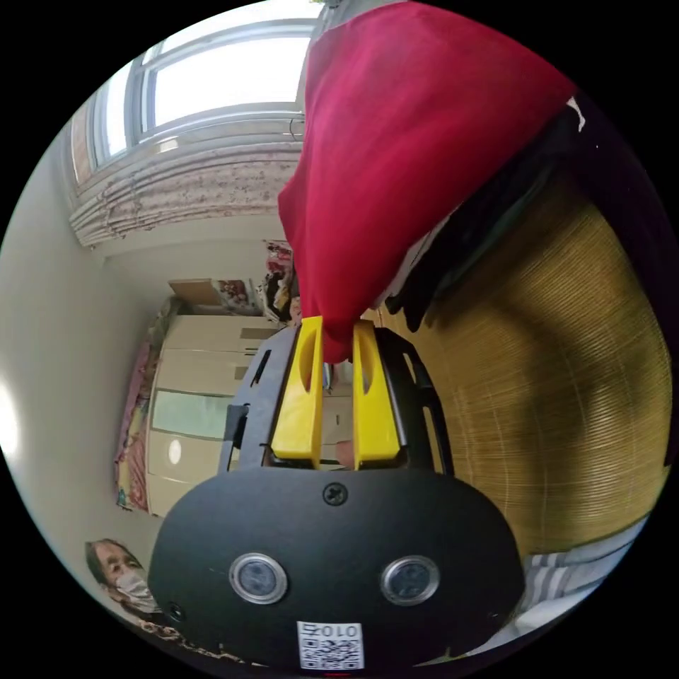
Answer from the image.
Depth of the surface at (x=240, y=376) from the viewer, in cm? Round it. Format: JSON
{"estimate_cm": 222}

